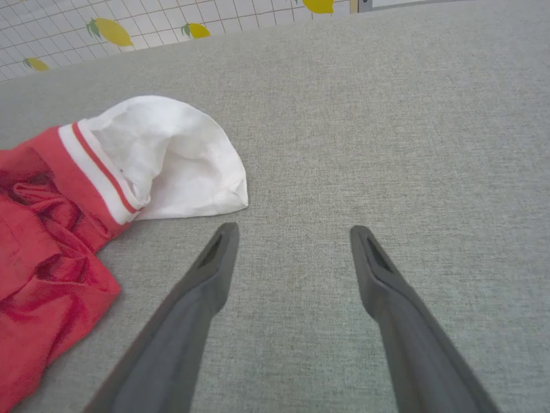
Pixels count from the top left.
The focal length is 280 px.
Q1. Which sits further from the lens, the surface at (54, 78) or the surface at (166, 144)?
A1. the surface at (54, 78)

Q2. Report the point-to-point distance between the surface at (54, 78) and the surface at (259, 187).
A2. approximately 13.4 inches

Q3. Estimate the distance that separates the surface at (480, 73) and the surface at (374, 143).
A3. approximately 4.1 inches

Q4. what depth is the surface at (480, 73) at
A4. approximately 7.7 inches

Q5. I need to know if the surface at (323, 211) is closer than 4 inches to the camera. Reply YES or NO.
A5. NO

